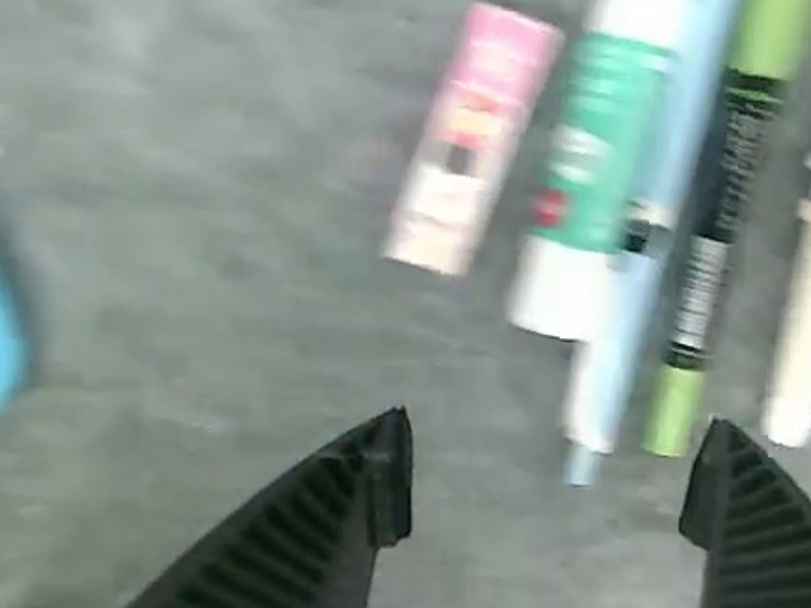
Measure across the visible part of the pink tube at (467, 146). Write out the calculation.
Real size ≈ 6.1 cm
Opposite edges: (420, 267), (521, 13)
Apparent size = √((521 − 420)² + (267 − 13)²) = 273 px
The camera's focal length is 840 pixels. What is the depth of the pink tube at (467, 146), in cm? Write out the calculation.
Depth = focal length × real size / apparent size = 840 × 6.1 / 273 = 18.8 cm
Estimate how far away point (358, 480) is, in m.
0.115
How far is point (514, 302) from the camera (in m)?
0.216
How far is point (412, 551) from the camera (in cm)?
23.1
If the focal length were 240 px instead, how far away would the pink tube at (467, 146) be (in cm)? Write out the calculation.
Depth = focal length × real size / apparent size = 240 × 6.1 / 273 = 5.4 cm
